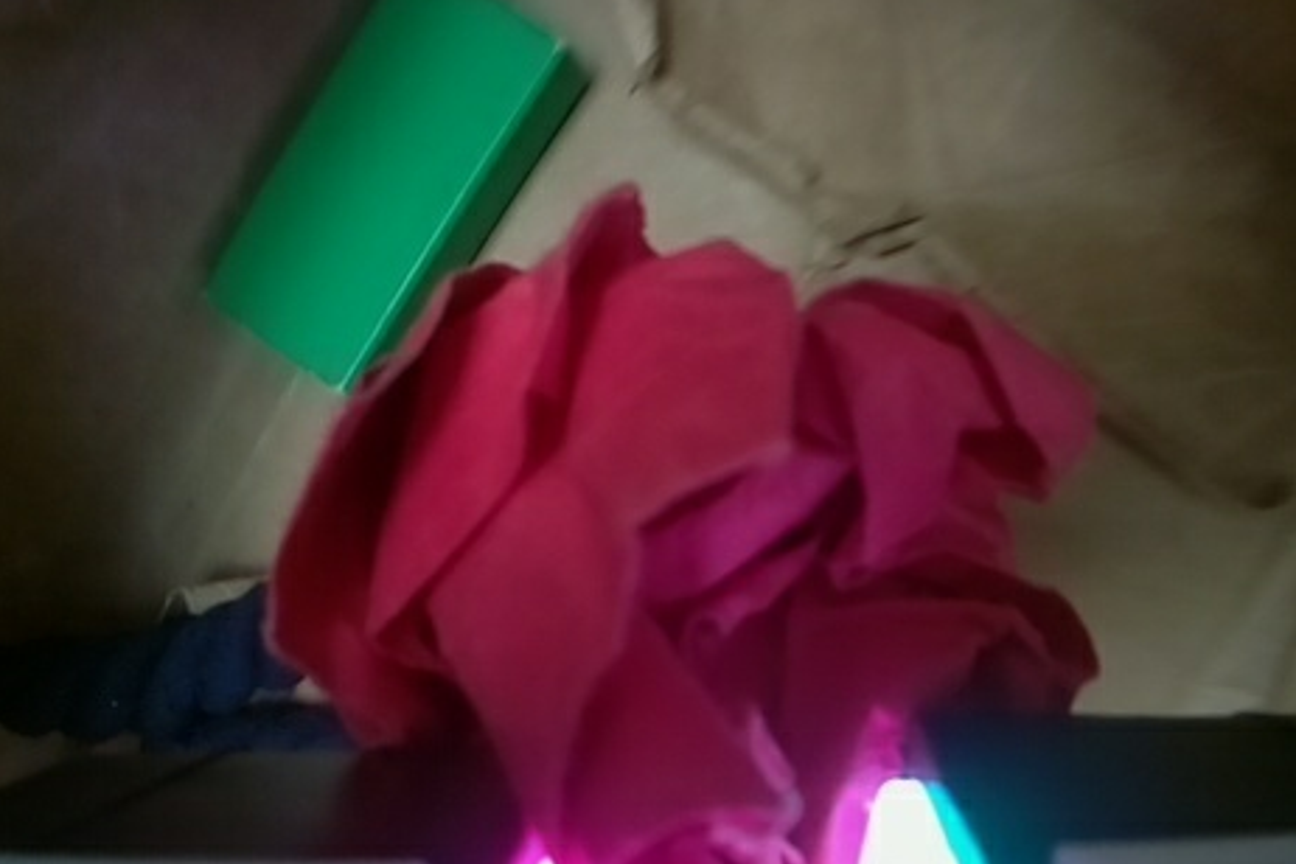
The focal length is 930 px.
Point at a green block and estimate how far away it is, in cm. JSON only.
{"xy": [450, 96], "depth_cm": 13.5}
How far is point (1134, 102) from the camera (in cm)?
14.1
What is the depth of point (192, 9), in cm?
12.9
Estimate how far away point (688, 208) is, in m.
0.15
